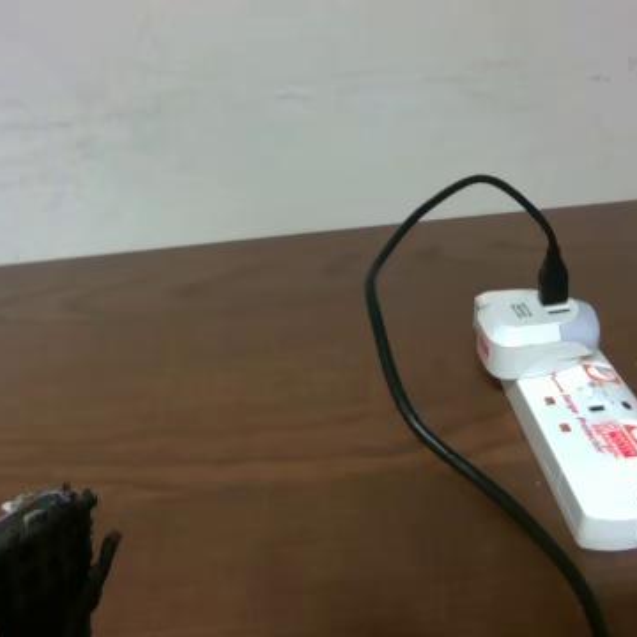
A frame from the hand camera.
Q: Does the charger @ 519,333 appear on the right-hand side relative to the gripper?
A: yes
Q: Work out how far the charger @ 519,333 is from the camera's viewpoint. Report lengths in millimeters. A rough figure will do.
A: 344
